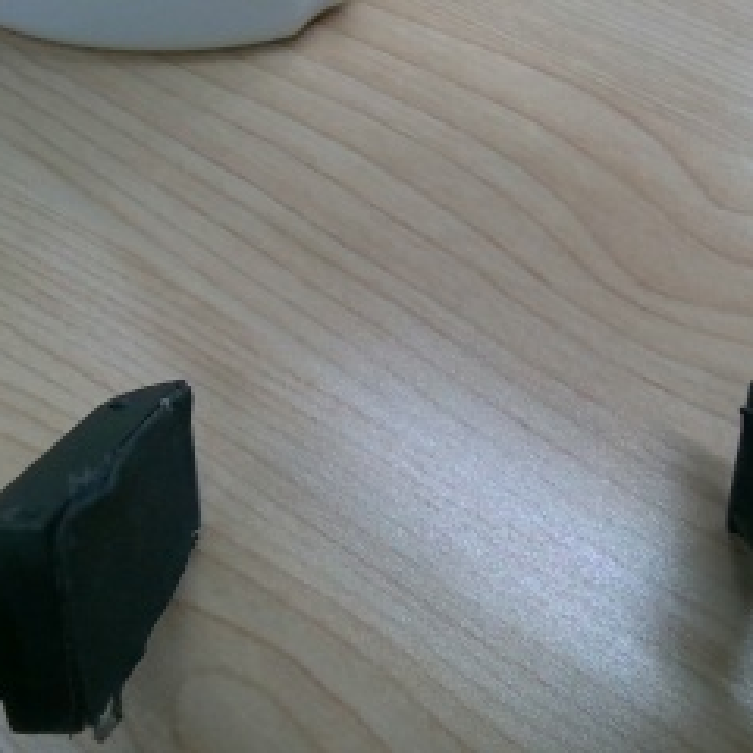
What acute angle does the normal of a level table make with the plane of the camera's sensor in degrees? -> 65
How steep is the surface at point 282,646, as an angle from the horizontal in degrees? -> 0
